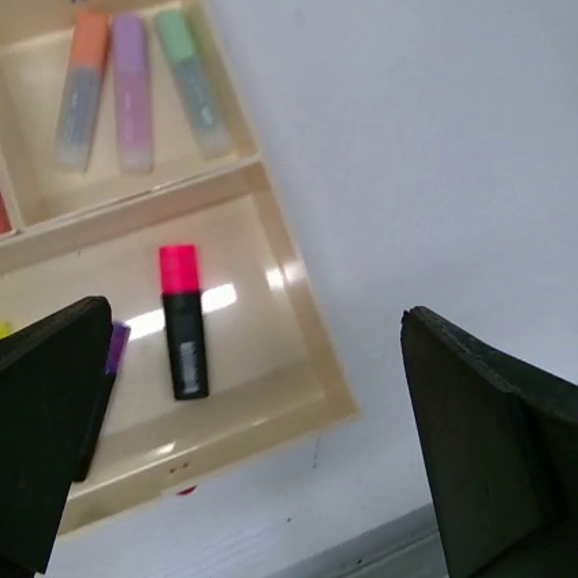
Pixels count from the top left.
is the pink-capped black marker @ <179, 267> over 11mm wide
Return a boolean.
True

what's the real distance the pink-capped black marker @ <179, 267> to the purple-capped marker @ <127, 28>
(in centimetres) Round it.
Around 18cm.

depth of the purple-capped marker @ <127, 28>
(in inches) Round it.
Approximately 15in.

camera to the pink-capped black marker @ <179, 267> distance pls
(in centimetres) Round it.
36cm.

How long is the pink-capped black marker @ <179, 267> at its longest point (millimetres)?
I make the pink-capped black marker @ <179, 267> about 104mm.

